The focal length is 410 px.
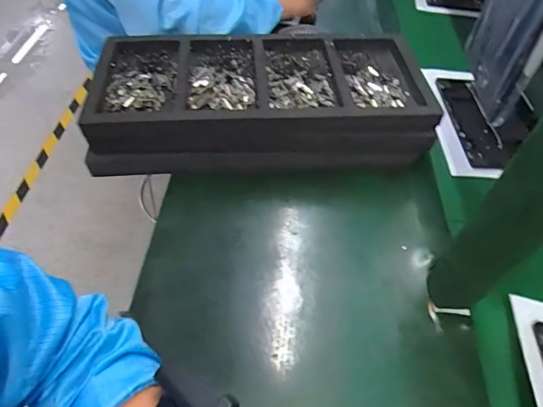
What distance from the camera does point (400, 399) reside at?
1.361 feet

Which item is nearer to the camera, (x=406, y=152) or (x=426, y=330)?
(x=426, y=330)

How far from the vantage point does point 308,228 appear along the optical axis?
1.831 ft

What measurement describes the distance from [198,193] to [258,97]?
16.9 centimetres

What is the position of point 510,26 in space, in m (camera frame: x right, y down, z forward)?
(0.249, -0.185, 0.428)

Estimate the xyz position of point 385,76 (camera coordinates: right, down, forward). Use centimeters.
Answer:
(18.2, -20.4, 65.8)

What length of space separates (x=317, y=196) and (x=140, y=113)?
0.281 m

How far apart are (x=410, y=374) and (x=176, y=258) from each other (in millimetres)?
303

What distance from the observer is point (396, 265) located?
51.3cm

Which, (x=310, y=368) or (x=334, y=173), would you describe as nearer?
(x=310, y=368)

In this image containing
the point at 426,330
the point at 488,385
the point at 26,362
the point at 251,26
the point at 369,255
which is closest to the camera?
the point at 26,362

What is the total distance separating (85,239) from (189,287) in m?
1.191

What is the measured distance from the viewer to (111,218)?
5.377 feet

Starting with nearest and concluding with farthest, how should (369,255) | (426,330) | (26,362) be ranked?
(26,362) < (426,330) < (369,255)

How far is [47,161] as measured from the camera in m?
1.834

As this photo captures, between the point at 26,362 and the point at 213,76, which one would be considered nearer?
the point at 26,362

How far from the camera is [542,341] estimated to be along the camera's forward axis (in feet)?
1.436

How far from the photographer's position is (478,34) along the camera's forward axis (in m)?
0.509

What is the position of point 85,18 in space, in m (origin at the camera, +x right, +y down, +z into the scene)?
(-0.467, -0.464, 1.029)

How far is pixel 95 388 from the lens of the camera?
0.344 metres

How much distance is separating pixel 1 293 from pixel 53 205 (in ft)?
4.859

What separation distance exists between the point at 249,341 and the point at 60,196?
144.7cm

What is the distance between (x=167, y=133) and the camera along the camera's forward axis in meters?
0.556
